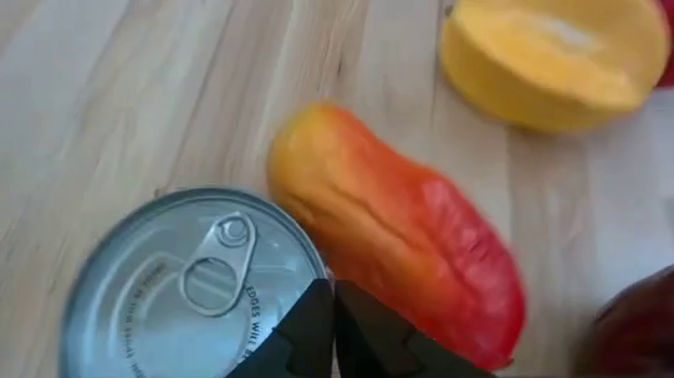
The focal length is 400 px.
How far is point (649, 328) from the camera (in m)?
0.135
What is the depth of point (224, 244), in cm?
13.8
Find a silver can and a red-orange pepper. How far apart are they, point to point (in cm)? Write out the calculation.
Silver can: pixel (178, 292), depth ≈ 13.6 cm
Red-orange pepper: pixel (408, 250), depth ≈ 14.0 cm
Offset in the image plane ≈ 8.0 cm
Depth offset = 14.0 − 13.6 = 0.4 cm
Total distance = √(offset in the image plane² + depth offset²) = √(8.0² + 0.4²) = 8.0 cm
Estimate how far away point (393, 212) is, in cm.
14.4
